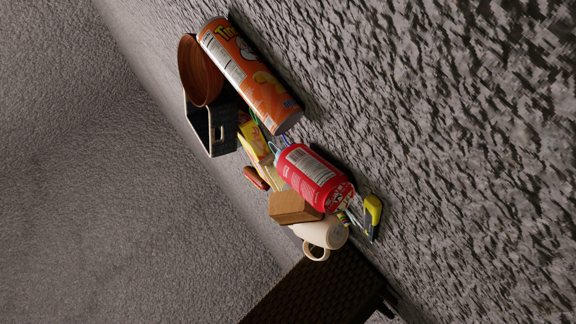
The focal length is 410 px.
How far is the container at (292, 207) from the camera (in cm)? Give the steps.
Edges: (274, 220), (323, 213)
Actual size ≈ 10.0 cm
Size in pixels = √((323 - 274)² + (220 - 213)²) = 49 px
Distance = focal length × actual size / size in pixels = 410 × 10.0 / 49 = 83.7 cm
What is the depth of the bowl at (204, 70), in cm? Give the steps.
Edges: (179, 39), (218, 95)
Actual size ≈ 14.0 cm
Size in pixels = √((218 - 179)² + (95 - 39)²) = 68 px
Distance = focal length × actual size / size in pixels = 410 × 14.0 / 68 = 84.4 cm
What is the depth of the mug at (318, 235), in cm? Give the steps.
Edges: (304, 253), (348, 227)
Actual size ≈ 10.7 cm
Size in pixels = √((348 - 304)² + (253 - 227)²) = 51 px
Distance = focal length × actual size / size in pixels = 410 × 10.7 / 51 = 86.0 cm
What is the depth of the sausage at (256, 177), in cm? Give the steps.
Edges: (244, 166), (268, 190)
Actual size ≈ 10.7 cm
Size in pixels = √((268 - 244)² + (190 - 166)²) = 34 px
Distance = focal length × actual size / size in pixels = 410 × 10.7 / 34 = 129.0 cm
